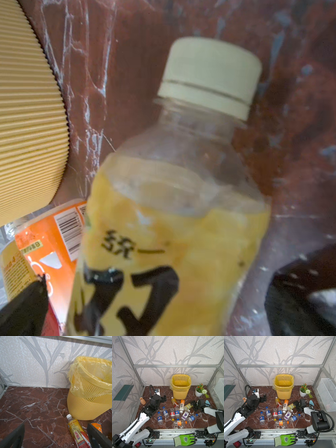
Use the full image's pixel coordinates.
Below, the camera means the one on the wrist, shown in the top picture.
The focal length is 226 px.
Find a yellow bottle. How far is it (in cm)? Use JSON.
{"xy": [171, 238], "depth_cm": 6.0}
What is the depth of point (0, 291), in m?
0.699
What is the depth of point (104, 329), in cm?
6.4
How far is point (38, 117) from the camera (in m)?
0.179
